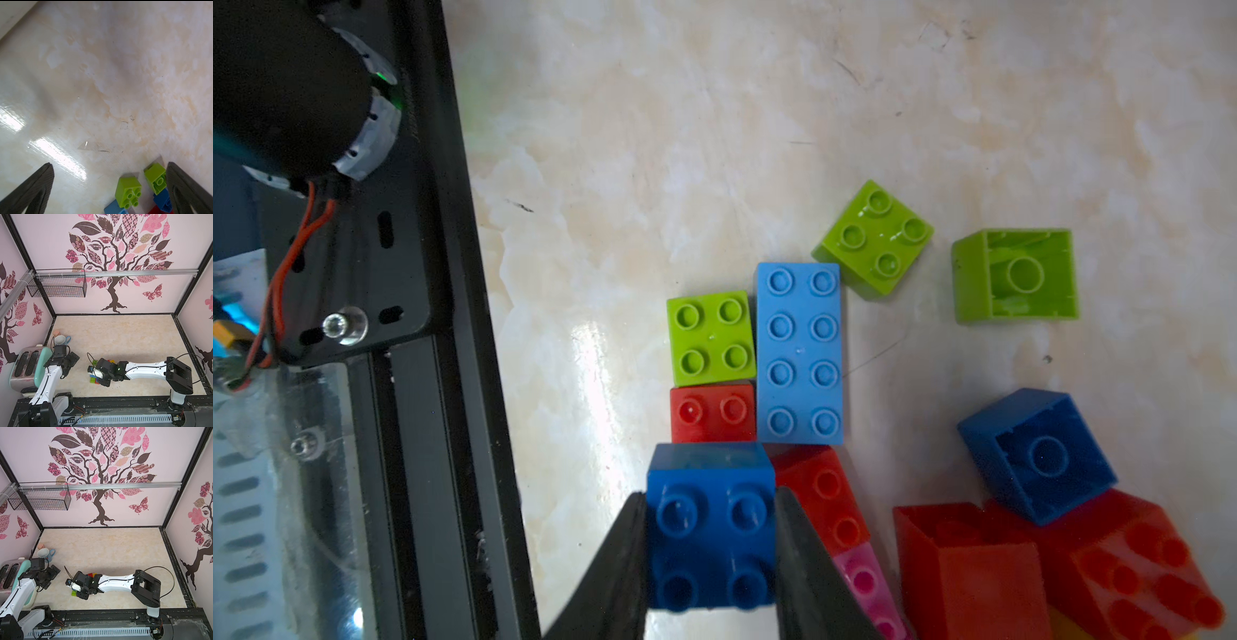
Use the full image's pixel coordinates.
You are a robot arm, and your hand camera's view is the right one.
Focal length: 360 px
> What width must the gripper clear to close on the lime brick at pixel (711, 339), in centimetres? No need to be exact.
Close to 3 centimetres.
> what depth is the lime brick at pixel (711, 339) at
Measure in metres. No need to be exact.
I'd say 0.14 metres.
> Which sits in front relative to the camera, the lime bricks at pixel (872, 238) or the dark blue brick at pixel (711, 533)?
The dark blue brick is in front.
